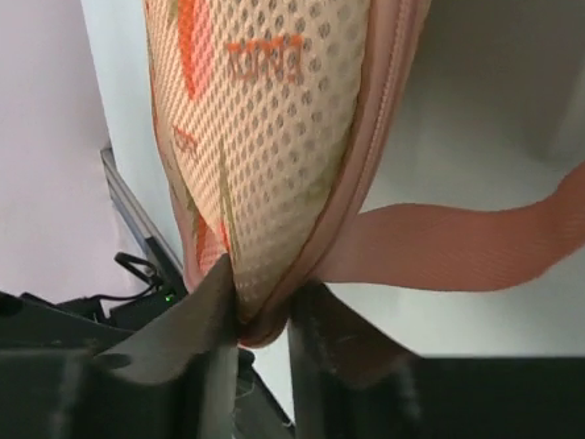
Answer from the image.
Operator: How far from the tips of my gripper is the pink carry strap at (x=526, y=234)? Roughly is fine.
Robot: 7 centimetres
